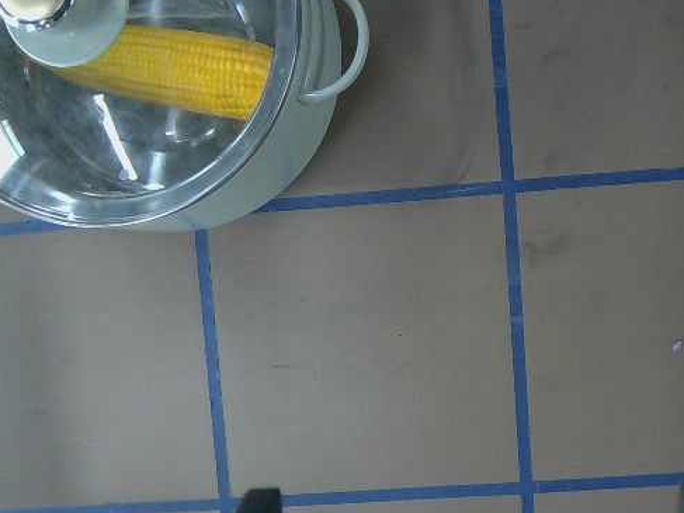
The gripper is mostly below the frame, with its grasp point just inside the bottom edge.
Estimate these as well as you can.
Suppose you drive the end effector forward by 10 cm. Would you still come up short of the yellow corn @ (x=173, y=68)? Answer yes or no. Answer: Yes.
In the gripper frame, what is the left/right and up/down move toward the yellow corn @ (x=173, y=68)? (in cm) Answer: 17.3 cm to the left / 15.4 cm up.
